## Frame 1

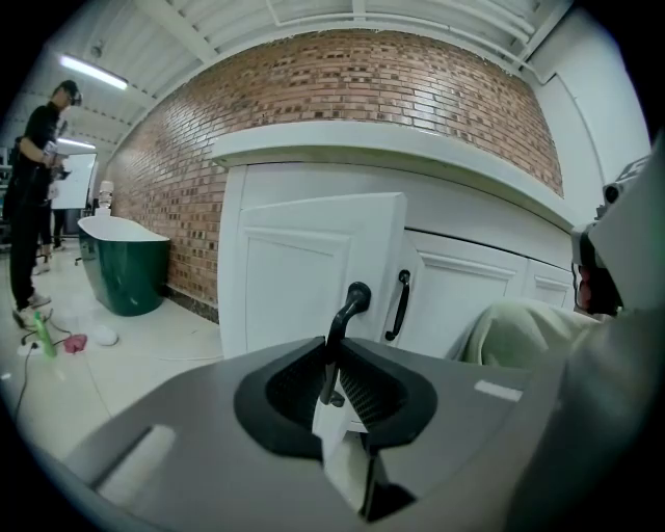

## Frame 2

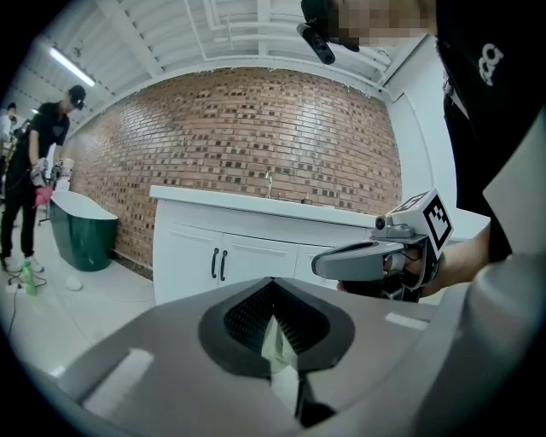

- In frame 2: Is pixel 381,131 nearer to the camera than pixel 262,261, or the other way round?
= pixel 262,261
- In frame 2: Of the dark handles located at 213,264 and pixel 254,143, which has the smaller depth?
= dark handles located at 213,264
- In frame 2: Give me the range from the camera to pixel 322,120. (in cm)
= 102.1
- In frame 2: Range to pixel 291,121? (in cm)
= 100.2
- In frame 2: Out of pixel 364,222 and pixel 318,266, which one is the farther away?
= pixel 364,222
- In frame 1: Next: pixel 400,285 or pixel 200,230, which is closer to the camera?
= pixel 400,285
